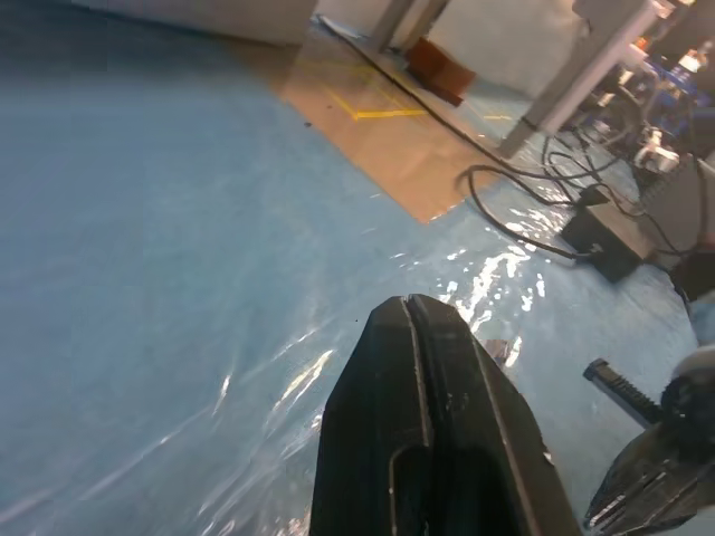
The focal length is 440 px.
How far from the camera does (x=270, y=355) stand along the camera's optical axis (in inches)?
8.36

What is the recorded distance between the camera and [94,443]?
5.84 inches

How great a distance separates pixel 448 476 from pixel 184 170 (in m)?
0.27

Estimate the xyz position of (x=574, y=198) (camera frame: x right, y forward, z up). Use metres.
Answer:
(0.387, 0.775, 0.129)

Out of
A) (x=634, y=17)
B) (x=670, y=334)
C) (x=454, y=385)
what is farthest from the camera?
(x=634, y=17)

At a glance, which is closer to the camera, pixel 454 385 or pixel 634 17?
pixel 454 385

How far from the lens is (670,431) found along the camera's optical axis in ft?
0.64

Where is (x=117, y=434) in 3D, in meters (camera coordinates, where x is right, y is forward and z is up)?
(-0.085, 0.154, -0.058)

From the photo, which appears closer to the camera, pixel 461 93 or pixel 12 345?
pixel 12 345

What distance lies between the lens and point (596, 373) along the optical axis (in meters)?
0.23

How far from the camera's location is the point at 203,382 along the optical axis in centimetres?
18.5

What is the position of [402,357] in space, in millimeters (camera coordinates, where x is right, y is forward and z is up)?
(7, 71, -14)

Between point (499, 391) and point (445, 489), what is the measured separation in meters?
0.02

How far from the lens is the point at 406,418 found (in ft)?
0.21

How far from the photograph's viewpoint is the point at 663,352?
480mm

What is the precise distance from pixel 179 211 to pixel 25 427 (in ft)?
0.47

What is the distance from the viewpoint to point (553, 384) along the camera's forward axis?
320 mm

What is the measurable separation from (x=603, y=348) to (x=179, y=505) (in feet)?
1.28

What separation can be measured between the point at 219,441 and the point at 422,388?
130 mm

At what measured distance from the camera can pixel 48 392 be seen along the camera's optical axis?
152 millimetres

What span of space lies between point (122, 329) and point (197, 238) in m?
0.08

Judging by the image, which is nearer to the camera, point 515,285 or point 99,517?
point 99,517

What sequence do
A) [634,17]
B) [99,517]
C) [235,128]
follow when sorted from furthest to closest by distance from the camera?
[634,17]
[235,128]
[99,517]
